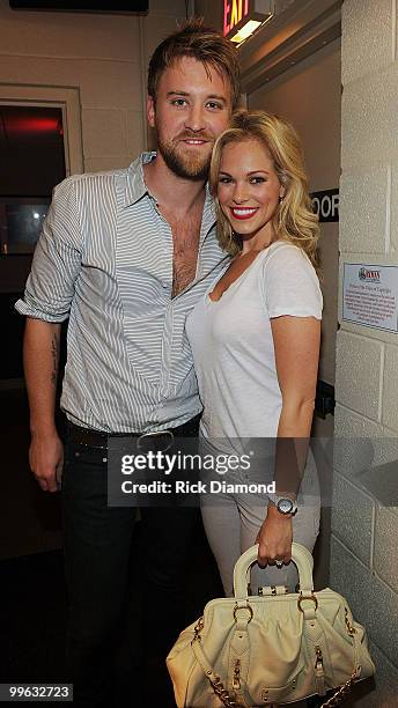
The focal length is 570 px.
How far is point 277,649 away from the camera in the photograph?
1118 millimetres

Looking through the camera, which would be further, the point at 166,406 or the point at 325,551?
the point at 325,551

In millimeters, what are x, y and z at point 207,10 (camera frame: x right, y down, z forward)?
(40, -1590, 2654)

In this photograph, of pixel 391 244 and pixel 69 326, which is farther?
pixel 69 326

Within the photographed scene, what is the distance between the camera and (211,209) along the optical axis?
1619mm

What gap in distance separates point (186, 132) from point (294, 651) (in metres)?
1.21

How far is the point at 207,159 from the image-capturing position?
4.78ft

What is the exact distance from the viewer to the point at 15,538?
294cm

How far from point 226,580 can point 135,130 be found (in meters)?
2.25

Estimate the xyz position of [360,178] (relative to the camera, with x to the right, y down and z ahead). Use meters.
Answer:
(0.38, -0.41, 1.35)

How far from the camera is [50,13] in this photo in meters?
2.68

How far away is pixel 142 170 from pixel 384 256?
0.70 m

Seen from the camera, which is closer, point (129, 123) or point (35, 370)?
point (35, 370)

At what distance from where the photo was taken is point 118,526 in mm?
1590

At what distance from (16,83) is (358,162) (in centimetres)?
202

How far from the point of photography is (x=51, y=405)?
1.66 m

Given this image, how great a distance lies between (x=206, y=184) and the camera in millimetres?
1626

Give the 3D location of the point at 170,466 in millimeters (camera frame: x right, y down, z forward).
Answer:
(-80, 319, 1618)

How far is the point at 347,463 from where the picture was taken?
4.95 feet

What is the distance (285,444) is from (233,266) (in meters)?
0.48

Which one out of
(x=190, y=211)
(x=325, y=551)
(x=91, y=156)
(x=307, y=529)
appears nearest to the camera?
(x=307, y=529)

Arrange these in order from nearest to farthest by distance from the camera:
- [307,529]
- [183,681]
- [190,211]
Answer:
[183,681], [307,529], [190,211]

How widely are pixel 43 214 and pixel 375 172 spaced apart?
4.59 metres
